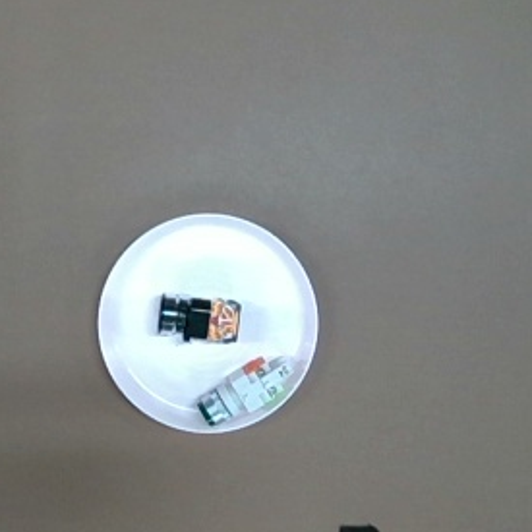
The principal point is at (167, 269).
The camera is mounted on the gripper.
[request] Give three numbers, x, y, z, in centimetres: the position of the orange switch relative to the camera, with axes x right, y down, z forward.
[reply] 2.6, 4.1, 61.7
